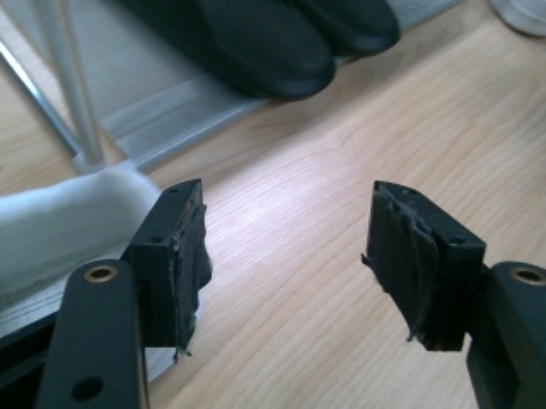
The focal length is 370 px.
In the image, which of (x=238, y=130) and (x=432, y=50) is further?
(x=432, y=50)

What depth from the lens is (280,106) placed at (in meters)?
0.29

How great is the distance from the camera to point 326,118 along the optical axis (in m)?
0.30

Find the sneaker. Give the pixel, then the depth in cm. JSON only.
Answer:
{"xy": [17, 230], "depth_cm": 14.7}

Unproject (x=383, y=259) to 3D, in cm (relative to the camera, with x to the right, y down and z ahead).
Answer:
(2.9, 1.5, 9.9)

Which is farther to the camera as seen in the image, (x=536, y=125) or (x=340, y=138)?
(x=536, y=125)

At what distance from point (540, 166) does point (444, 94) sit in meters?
0.10

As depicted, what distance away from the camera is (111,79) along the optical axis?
248mm

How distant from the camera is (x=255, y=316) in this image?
0.21 meters

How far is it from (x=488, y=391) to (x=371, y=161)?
0.23 meters

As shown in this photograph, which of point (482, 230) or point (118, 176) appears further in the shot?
point (482, 230)

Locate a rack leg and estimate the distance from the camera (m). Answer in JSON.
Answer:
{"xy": [72, 94], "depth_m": 0.153}

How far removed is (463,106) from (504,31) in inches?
6.60

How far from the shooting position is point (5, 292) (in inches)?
6.74

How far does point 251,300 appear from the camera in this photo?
0.21 metres

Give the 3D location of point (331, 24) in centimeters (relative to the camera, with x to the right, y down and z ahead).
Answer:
(4.6, -14.3, 29.5)

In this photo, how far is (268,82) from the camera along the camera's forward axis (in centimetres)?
24.8

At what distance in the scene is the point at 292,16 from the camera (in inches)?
11.18

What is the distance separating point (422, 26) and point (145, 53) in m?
0.29
